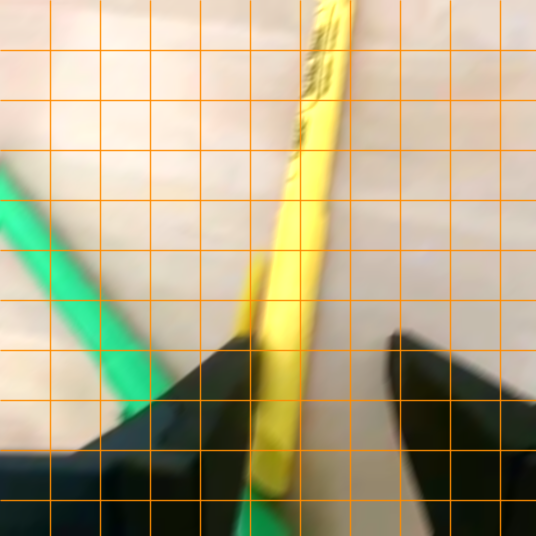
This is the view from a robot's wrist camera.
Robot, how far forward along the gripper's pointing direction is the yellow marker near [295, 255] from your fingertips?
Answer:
0.9 centimeters
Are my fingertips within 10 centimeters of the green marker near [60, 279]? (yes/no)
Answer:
Yes
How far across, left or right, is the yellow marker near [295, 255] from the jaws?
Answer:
Left by 0.5 centimeters
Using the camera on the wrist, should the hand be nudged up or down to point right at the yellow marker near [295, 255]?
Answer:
Up
